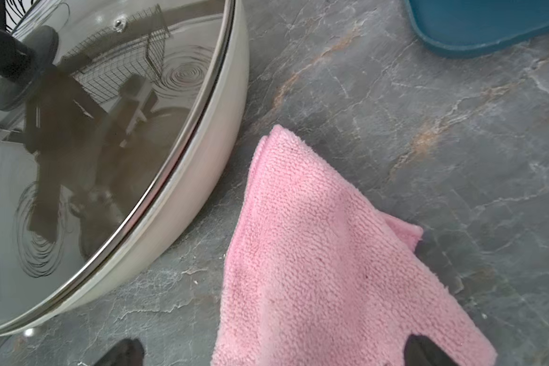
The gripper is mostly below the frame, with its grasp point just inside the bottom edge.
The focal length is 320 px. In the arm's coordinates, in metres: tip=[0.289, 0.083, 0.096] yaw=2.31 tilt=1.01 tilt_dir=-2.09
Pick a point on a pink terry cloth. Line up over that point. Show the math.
Pink terry cloth: pixel (328, 296)
Going straight down, the gripper lands at: (336, 351)
Error right in the image ≈ 0.000 m
Error up in the image ≈ 0.022 m
Image right, in the arm's axes = (cos(yaw), sin(yaw)) = (cos(2.31), sin(2.31)) = (-0.674, 0.739)
Image up, in the arm's axes = (-sin(yaw), cos(yaw)) = (-0.739, -0.674)
Move = error right * image right + error up * image up = 0.000 * (-0.674, 0.739) + 0.022 * (-0.739, -0.674) = (-0.016, -0.015) m
Target = tip + move = (0.289, 0.083) + (-0.016, -0.015) = (0.273, 0.068) m
Length of the move = sqrt((-0.016)^2 + (-0.015)^2) = 0.022 m
Lined up already (within 0.02 m)? 0.022 >= 0.02, so no
